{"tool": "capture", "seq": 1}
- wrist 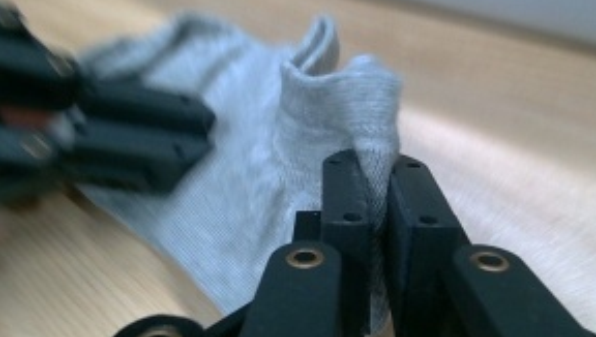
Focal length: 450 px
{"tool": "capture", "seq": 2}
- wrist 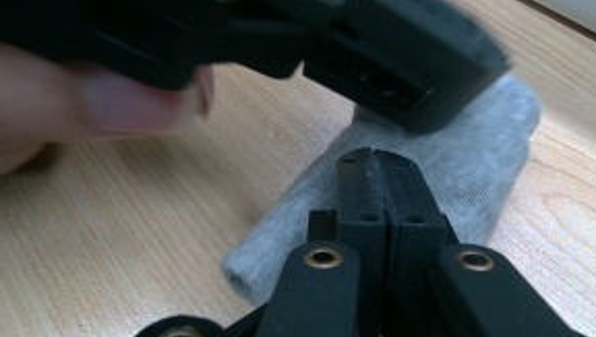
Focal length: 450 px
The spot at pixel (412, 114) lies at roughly 87 mm from the camera.
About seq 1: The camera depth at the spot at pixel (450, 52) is 153 mm.
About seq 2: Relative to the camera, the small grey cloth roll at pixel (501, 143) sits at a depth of 97 mm.
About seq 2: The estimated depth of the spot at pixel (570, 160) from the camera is 134 mm.
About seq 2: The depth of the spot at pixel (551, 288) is 113 mm.
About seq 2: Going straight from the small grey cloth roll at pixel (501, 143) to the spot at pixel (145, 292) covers 98 mm.
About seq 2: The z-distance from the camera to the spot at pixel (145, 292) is 124 mm.
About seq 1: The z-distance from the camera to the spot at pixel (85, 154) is 108 mm.
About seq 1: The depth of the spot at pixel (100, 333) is 135 mm.
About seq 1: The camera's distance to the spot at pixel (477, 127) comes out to 134 mm.
